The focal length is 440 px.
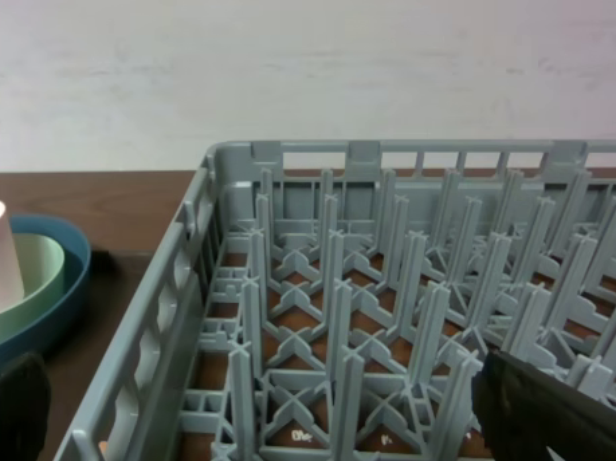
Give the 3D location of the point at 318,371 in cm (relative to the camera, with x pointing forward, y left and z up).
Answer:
(28.4, -0.6, -9.1)

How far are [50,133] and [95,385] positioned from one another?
0.53m

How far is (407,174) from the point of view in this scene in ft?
1.49

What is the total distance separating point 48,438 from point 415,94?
517 millimetres

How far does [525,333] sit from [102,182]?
20.57 inches

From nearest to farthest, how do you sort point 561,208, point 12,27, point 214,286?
point 214,286, point 561,208, point 12,27

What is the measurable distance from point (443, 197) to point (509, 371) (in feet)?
1.11

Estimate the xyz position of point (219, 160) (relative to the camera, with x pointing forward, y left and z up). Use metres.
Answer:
(0.410, 0.085, 0.067)

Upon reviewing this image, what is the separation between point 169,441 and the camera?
23.7 cm

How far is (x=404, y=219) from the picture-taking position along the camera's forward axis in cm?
36.0

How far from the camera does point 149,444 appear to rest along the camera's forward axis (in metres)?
0.21

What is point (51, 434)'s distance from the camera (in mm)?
251

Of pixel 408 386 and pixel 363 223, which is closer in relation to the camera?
pixel 408 386

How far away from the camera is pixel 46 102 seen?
0.55 m

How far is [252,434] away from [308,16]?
45.5cm

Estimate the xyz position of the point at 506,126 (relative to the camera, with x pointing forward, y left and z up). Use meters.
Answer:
(0.581, -0.248, 0.131)

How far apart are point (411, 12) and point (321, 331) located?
15.28 inches

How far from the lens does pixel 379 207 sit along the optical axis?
16.41 inches

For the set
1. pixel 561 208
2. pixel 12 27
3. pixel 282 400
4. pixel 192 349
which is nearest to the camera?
pixel 282 400

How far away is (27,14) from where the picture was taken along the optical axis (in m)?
0.49

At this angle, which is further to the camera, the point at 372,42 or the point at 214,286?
the point at 372,42

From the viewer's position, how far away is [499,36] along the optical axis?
0.53 metres

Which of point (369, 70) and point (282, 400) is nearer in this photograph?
point (282, 400)
